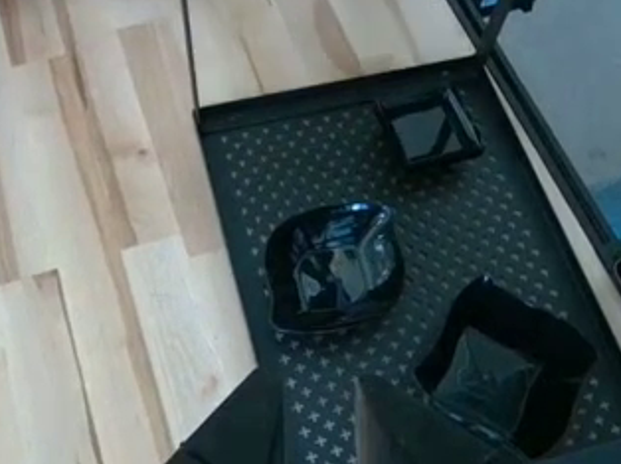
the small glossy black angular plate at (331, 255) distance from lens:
41.2 cm
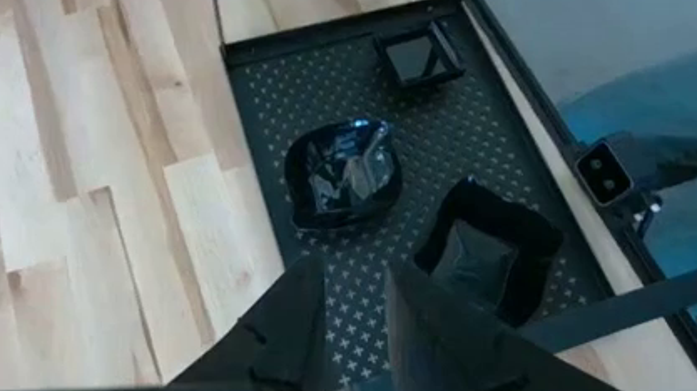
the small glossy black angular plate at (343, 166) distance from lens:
41.5 cm
